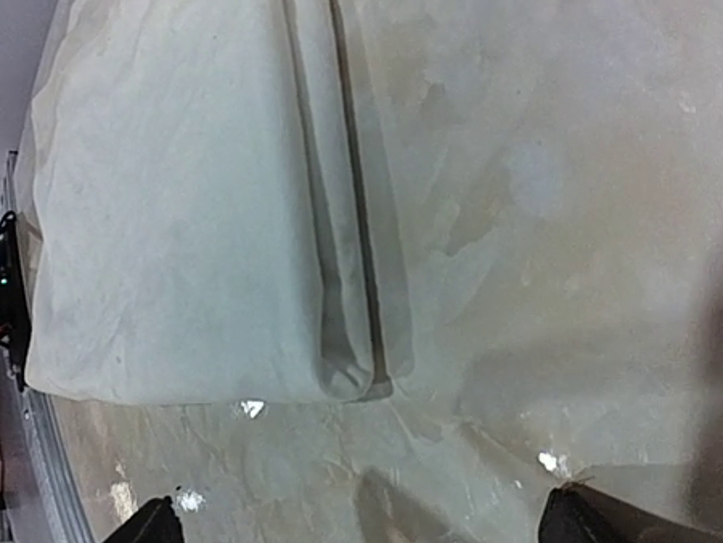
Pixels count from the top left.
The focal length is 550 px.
nearer item, pixel (587, 257) vs pixel (320, 166) ... Pixel (587, 257)
farther from viewpoint pixel (651, 177) vs pixel (4, 248) ... Pixel (4, 248)
distance pixel (4, 248) to pixel (651, 177) ... 62.1 cm
pixel (357, 47) observed depth ... 14.1 cm
pixel (85, 134) depth ... 26.7 cm
pixel (84, 57) camera distance ... 27.8 cm
distance from pixel (320, 166) to pixel (84, 57) ... 23.4 cm
